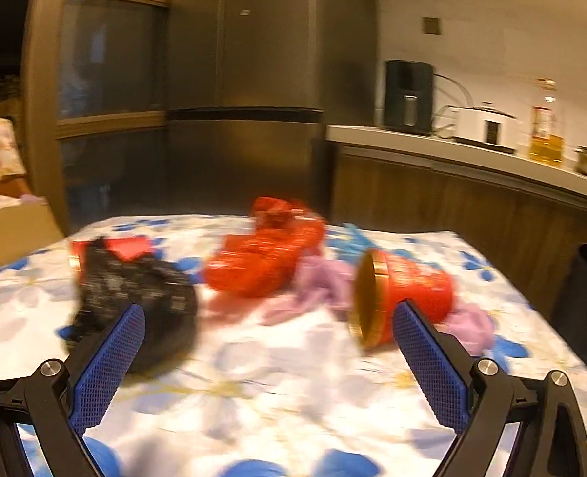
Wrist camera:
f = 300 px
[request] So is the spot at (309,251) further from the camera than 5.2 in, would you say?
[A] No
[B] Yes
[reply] B
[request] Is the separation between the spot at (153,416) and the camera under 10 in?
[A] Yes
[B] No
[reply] A
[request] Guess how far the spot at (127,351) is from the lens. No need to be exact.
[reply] 3 in.
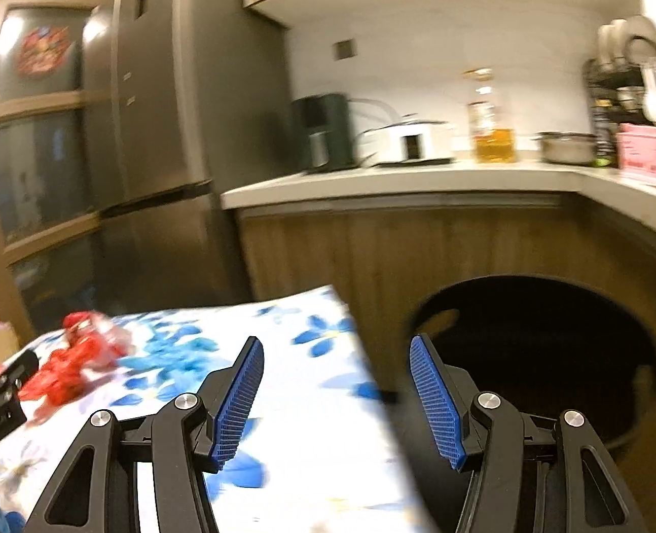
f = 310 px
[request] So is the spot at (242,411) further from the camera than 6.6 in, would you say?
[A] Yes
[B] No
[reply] B
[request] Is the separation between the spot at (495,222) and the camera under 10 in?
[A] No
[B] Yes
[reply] A
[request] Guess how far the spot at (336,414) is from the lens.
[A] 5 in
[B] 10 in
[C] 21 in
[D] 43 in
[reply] B
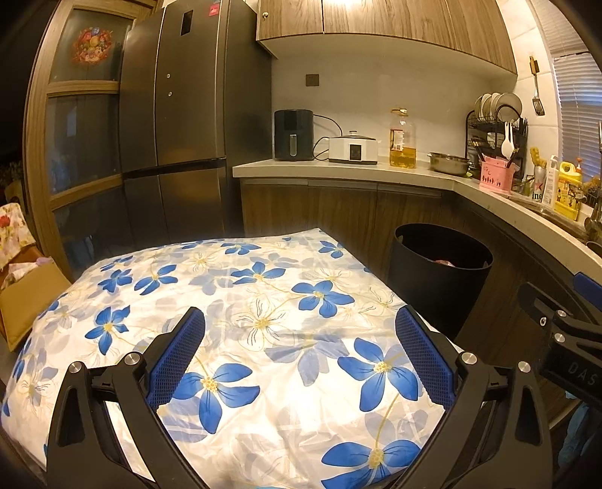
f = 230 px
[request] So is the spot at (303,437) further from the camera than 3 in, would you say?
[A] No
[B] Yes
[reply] B
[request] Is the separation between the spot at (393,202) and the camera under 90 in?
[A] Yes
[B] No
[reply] A
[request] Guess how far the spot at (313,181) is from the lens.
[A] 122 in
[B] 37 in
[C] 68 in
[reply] B
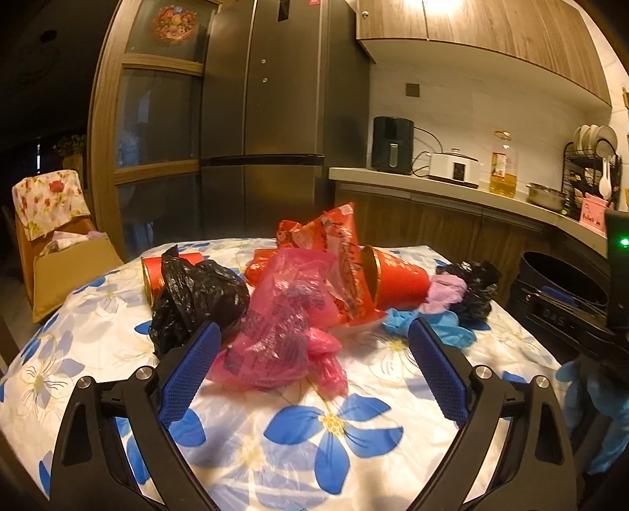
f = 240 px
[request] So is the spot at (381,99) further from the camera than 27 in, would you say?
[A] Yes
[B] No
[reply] A
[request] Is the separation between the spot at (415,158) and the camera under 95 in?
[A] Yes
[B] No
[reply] A
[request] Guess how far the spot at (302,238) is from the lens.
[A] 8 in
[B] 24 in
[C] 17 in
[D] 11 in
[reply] D
